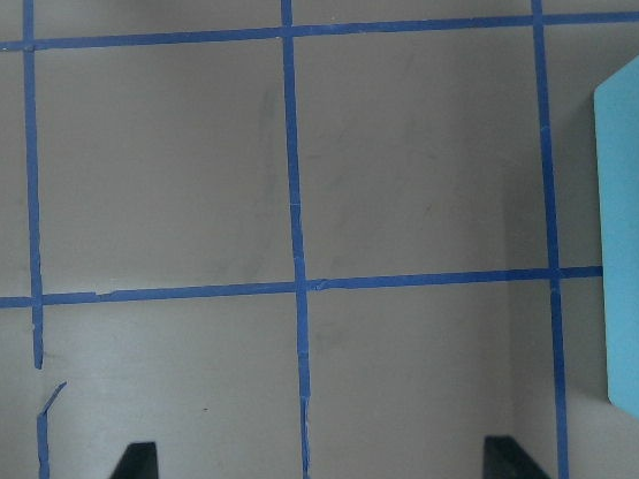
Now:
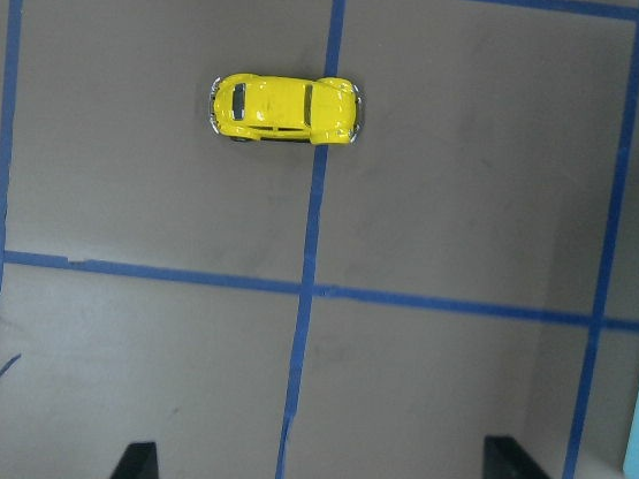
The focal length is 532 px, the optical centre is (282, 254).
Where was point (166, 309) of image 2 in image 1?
[184, 322]
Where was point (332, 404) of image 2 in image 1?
[339, 383]
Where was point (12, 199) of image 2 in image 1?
[44, 251]
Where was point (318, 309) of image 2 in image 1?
[313, 301]
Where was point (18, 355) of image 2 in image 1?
[64, 382]
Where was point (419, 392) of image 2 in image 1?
[413, 360]
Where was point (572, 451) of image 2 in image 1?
[559, 392]
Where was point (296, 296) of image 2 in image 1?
[293, 294]
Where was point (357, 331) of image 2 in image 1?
[350, 315]
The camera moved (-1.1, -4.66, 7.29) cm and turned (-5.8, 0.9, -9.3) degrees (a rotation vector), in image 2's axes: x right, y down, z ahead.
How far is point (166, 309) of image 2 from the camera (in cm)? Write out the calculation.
In image 1: (184, 322)
Lens distortion: small
With the camera's turn undone = (184, 322) rotated by (5.8, -0.9, 9.3) degrees = (171, 251)
Disparity in y = 251 - 309 = -58 px
Pixels from centre = 251 - 254 = -3 px
Depth = (focal length * move down - pixels from centre * move ahead) / disparity = (532 * (-4.66) - (-3) * 7.29) / (-58) = (-2479.12 - (-21.87)) / (-58) = -2457.25 / (-58) = 42.4 cm
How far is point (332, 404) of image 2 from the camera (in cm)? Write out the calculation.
In image 1: (339, 383)
Lens distortion: small
With the camera's turn undone = (339, 383) rotated by (5.8, -0.9, 9.3) degrees = (313, 334)
Disparity in y = 334 - 404 = -70 px
Pixels from centre = 334 - 254 = 80 px
Depth = (focal length * move down - pixels from centre * move ahead) / disparity = (532 * (-4.66) - 80 * 7.29) / (-70) = (-2479.12 - 583.2) / (-70) = -3062.32 / (-70) = 43.7 cm
